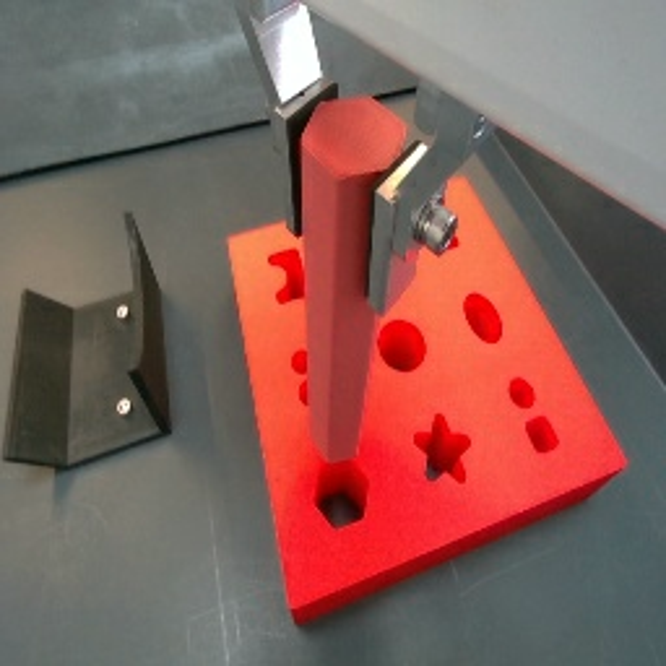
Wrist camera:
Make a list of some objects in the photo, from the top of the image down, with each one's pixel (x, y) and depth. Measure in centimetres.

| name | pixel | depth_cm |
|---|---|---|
| black bracket | [89, 381] | 33.7 |
| red block with holes | [479, 425] | 27.5 |

